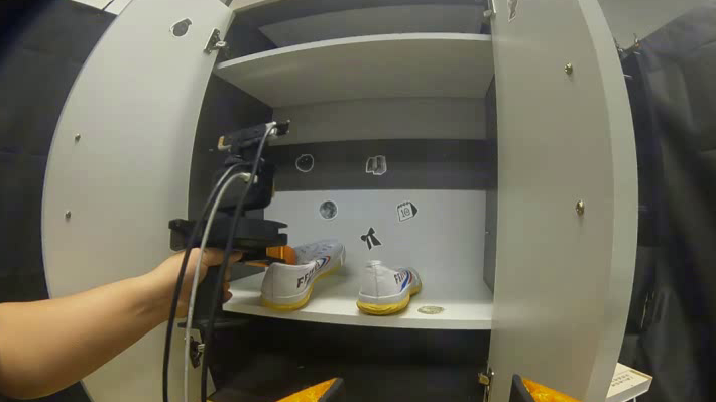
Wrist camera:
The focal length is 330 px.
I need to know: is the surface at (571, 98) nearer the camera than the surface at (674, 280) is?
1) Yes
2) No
1
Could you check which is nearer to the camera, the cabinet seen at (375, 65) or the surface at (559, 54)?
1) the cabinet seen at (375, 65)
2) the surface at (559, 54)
2
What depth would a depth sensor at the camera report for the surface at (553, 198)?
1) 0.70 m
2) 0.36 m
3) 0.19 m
3
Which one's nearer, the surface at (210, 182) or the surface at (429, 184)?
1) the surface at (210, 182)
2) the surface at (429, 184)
1
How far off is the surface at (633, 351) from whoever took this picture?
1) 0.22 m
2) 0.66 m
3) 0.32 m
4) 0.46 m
2
